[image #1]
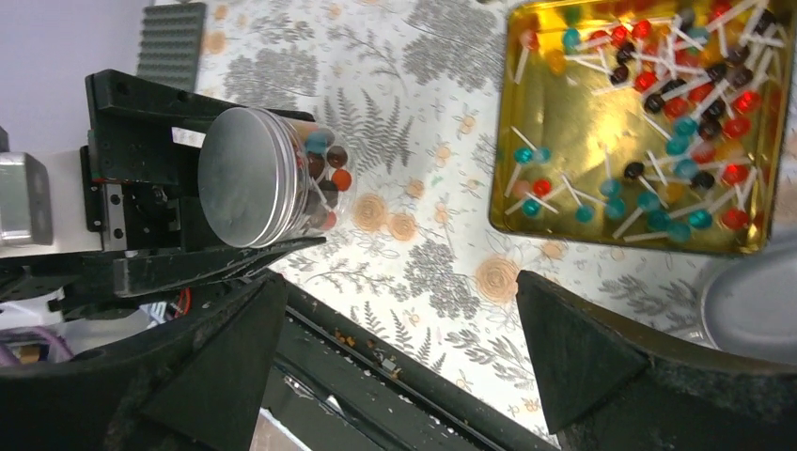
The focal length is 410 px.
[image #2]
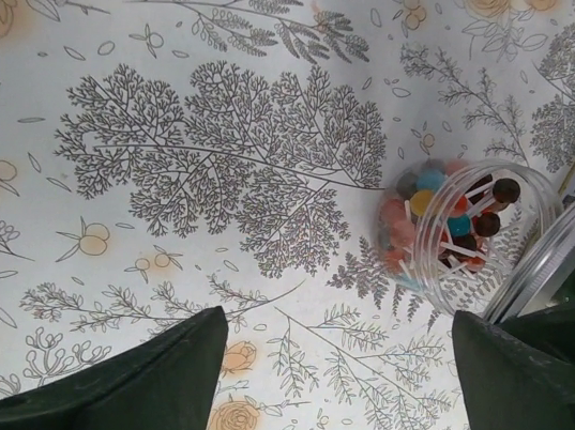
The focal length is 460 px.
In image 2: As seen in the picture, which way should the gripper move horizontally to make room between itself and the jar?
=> left
